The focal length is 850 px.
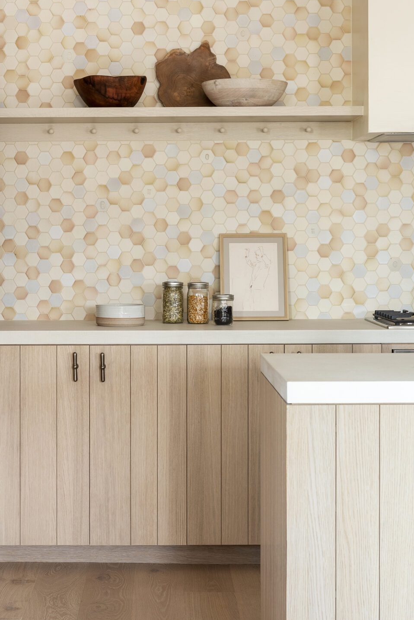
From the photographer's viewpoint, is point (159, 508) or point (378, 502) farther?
point (159, 508)

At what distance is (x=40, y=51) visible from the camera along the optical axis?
3597mm

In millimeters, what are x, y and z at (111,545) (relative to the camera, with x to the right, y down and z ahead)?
(-369, 910, 3380)

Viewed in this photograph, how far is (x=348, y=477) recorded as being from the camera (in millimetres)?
1961

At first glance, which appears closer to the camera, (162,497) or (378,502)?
(378,502)

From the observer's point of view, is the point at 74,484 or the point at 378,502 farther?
the point at 74,484

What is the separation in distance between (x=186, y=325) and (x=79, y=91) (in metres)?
1.04

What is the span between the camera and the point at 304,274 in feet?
12.2

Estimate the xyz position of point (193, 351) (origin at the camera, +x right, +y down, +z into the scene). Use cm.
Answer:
(-5, 16, 327)

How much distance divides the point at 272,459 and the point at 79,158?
6.32ft

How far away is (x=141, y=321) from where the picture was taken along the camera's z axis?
342cm

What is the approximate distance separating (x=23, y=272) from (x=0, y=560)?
117 cm

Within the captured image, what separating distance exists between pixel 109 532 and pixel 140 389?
563mm

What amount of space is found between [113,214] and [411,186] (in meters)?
1.30

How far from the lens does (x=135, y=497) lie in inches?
131

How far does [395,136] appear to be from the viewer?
347cm

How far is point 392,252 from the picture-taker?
372 cm

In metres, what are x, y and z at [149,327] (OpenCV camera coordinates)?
(-0.23, 0.07, 3.40)

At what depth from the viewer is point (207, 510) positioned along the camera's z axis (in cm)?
333

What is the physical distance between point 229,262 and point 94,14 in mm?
1211

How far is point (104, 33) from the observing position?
11.8ft
